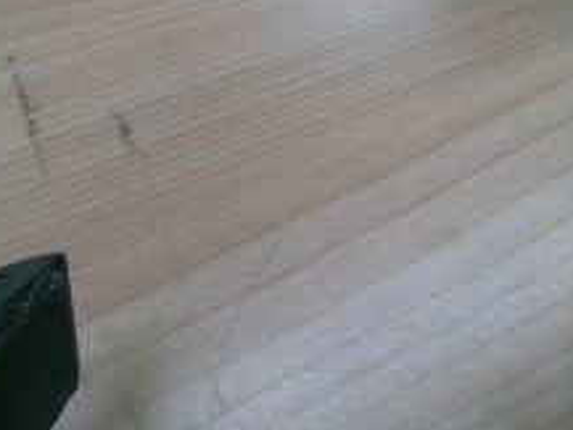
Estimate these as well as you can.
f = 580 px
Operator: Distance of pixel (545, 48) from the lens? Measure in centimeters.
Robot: Maybe 15.4 cm.
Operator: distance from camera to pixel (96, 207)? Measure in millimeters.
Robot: It's roughly 131 mm from the lens.
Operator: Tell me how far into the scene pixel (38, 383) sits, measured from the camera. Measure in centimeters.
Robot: Roughly 7.8 cm.
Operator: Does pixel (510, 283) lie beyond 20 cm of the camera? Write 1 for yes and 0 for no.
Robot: 0
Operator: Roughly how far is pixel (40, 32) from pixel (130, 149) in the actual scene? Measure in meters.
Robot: roughly 0.049 m
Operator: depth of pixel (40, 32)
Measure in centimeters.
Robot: Depth: 15.8 cm.
